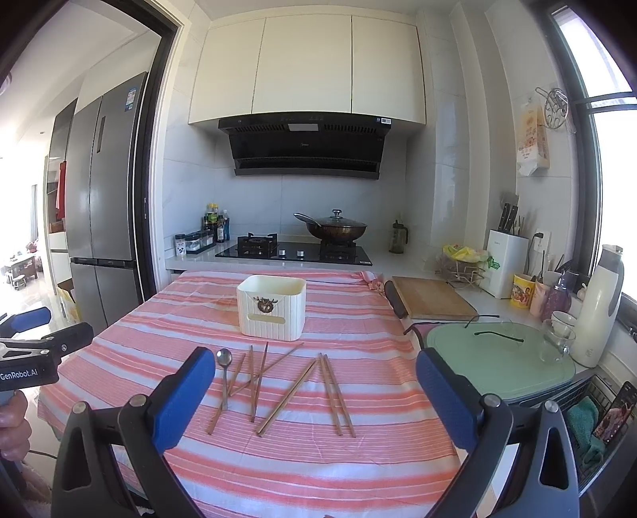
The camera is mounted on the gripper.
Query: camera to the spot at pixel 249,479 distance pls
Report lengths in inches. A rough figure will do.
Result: Seen from the camera, the spot at pixel 249,479 lies at a depth of 9 inches.
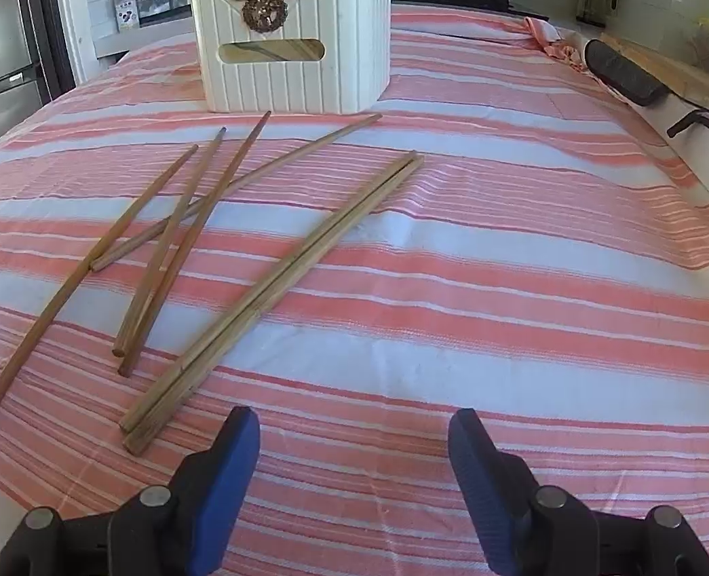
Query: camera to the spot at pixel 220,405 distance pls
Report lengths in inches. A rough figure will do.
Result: Seen from the camera, the spot at pixel 220,405 lies at a depth of 5 inches.
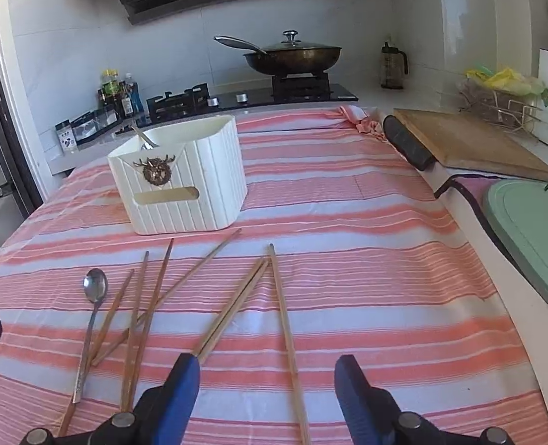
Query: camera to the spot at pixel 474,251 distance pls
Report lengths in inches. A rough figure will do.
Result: Seen from the camera, the spot at pixel 474,251 lies at a depth of 11 inches.
